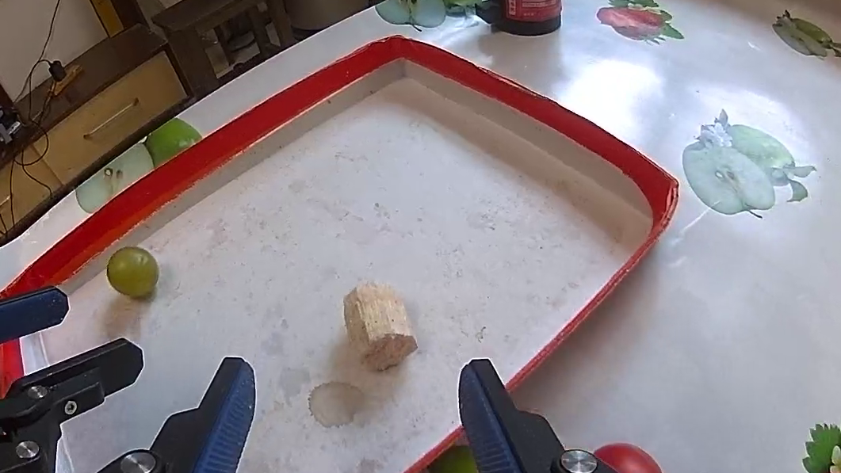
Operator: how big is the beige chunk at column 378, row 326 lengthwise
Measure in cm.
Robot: 3.4 cm
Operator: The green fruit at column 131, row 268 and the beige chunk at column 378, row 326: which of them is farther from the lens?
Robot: The green fruit
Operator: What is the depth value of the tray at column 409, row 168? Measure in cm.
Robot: 25.6 cm
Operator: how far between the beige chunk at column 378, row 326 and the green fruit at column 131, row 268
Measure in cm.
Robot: 13.2 cm
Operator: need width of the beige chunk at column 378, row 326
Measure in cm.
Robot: 2.3 cm
